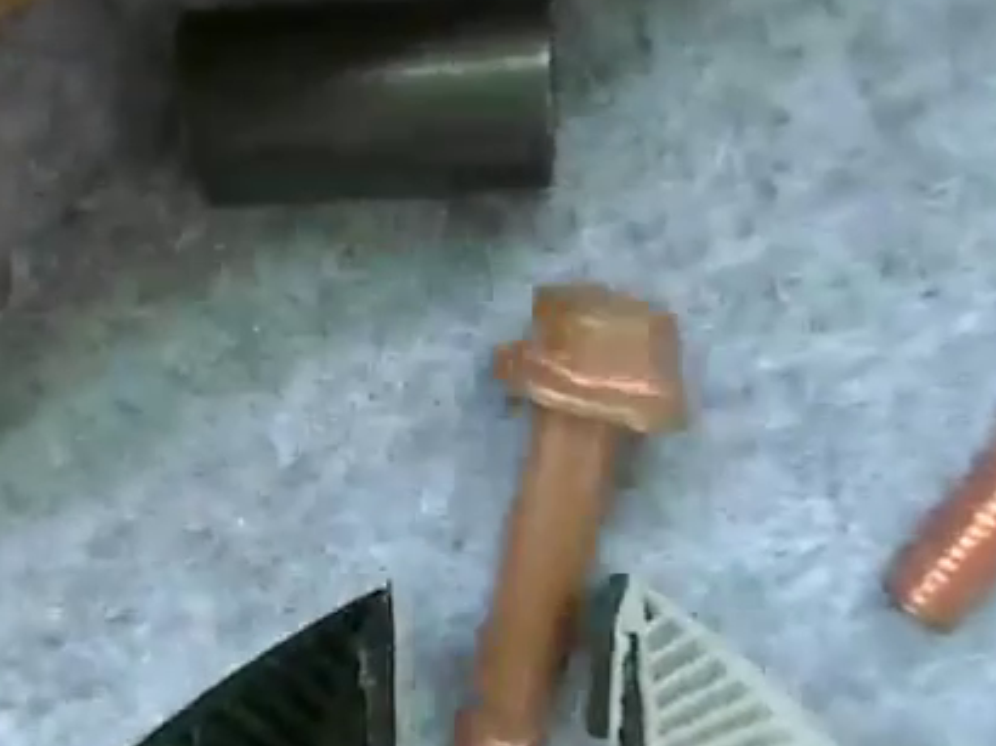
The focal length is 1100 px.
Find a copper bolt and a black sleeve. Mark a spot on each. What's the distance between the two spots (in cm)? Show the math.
Copper bolt: at (540, 579), depth ≈ 11.1 cm
Black sleeve: at (370, 93), depth ≈ 8.8 cm
Difference in the image plane ≈ 4.5 cm
Depth difference = 11.1 - 8.8 = 2.3 cm
Distance = √(difference in the image plane² + depth difference²) = √(4.5² + 2.3²) = 5.1 cm
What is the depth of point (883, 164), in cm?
10.6
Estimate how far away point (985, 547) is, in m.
0.110
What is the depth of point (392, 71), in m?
0.088
